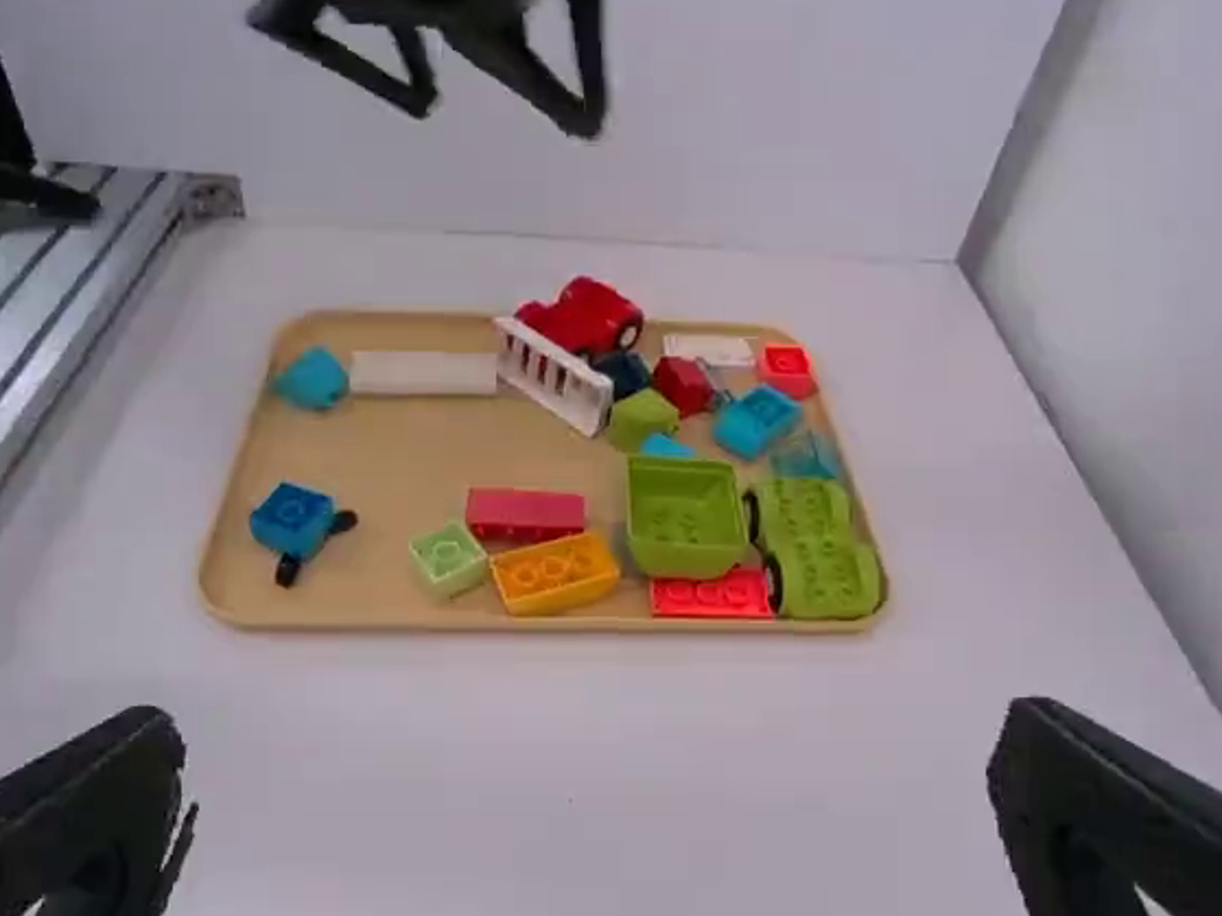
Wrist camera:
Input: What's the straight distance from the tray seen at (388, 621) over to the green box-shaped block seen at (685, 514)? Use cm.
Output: Around 17.3 cm
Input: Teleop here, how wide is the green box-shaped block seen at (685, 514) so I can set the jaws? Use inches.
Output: Around 2.5 in
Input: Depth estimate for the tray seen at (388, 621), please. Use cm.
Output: Around 44.2 cm
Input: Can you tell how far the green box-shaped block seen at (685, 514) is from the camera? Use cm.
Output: Around 48.8 cm
